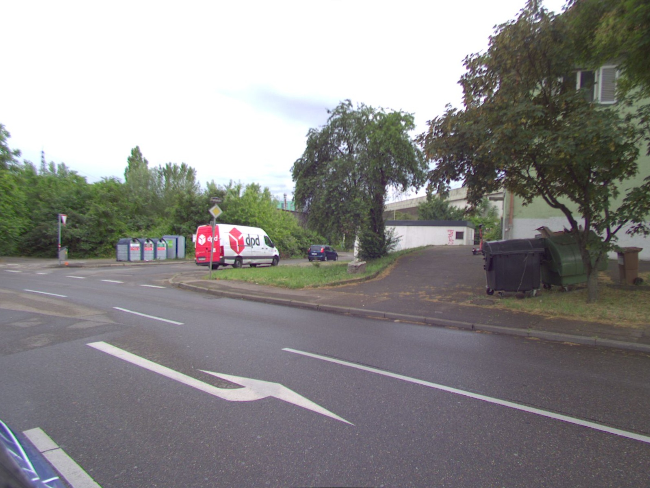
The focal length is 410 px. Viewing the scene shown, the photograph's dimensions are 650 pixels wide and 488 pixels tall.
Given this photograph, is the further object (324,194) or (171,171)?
(171,171)

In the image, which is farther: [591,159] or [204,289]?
[204,289]

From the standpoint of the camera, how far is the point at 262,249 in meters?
26.6

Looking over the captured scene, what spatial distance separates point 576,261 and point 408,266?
262 inches

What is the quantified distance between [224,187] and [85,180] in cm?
1474

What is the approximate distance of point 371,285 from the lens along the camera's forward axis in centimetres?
1293

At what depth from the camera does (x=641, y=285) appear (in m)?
9.47

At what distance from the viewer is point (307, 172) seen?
741 inches

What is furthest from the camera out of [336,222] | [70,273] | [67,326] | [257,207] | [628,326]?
[257,207]

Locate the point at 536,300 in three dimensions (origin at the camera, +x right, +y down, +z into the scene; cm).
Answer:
(501, 130, 944)

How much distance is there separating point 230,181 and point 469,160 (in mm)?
41649

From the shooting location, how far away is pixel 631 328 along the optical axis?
273 inches

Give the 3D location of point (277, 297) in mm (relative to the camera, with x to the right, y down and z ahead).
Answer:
(-1367, 1502, 11867)

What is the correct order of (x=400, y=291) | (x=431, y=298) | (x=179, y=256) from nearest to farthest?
(x=431, y=298)
(x=400, y=291)
(x=179, y=256)

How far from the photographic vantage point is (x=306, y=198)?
1849 centimetres

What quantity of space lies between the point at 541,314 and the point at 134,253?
28.4 metres

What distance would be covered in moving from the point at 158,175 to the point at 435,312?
139 feet

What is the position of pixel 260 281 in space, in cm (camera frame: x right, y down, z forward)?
(-239, 135, 1518)

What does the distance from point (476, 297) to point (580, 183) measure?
139 inches

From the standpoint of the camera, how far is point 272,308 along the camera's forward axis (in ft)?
34.2

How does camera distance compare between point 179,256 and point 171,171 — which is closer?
point 179,256

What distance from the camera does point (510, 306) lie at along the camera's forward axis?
9.01 m

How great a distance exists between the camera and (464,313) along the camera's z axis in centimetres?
854
